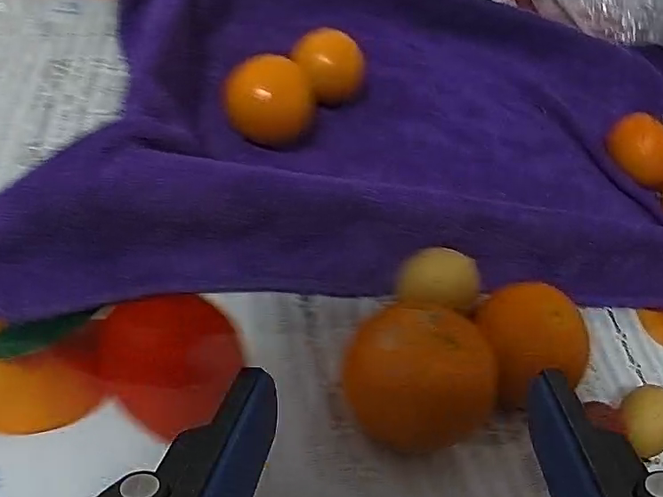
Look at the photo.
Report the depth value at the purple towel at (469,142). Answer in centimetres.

25.4

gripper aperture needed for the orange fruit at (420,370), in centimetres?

4.0

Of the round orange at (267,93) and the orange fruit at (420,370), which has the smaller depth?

orange fruit

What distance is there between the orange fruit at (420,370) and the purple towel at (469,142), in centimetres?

14.9

